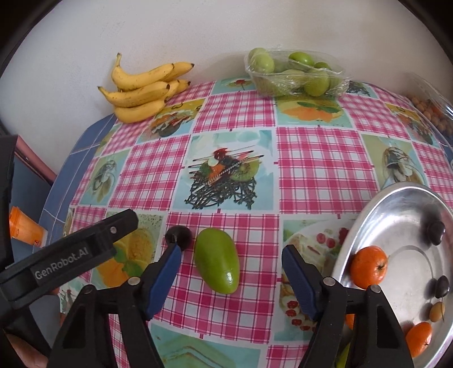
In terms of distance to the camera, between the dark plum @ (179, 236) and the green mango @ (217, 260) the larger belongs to the dark plum.
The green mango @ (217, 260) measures 1.4 in across.
